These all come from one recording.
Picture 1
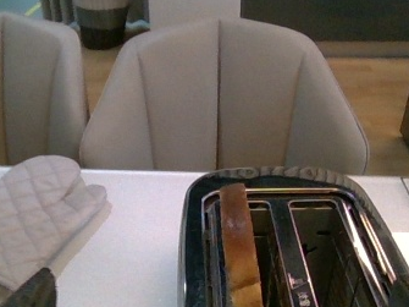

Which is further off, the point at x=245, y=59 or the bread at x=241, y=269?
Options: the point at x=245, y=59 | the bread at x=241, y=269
the point at x=245, y=59
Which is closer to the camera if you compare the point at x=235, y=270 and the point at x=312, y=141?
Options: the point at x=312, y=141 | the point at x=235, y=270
the point at x=235, y=270
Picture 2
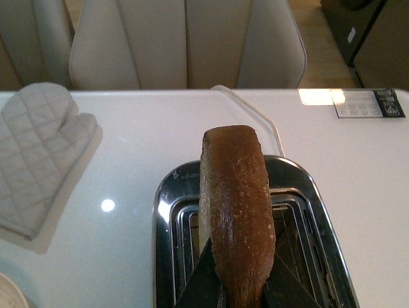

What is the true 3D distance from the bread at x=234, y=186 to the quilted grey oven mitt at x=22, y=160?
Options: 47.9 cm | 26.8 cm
47.9 cm
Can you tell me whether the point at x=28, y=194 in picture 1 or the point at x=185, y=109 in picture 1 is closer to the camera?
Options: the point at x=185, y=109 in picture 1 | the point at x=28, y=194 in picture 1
the point at x=28, y=194 in picture 1
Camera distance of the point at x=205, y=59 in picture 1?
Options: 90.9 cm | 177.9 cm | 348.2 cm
90.9 cm
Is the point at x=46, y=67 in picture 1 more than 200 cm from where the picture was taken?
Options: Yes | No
No
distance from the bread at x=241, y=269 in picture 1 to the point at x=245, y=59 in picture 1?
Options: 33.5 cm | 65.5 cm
65.5 cm
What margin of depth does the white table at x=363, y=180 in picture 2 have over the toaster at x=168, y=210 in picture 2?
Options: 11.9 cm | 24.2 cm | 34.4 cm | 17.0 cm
24.2 cm
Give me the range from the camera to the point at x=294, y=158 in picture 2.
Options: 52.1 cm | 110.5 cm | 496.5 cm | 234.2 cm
52.1 cm
